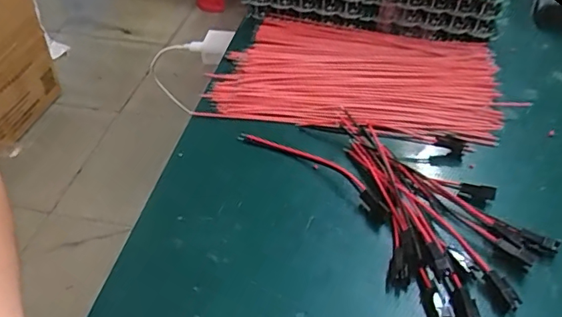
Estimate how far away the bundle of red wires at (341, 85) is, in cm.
35.6
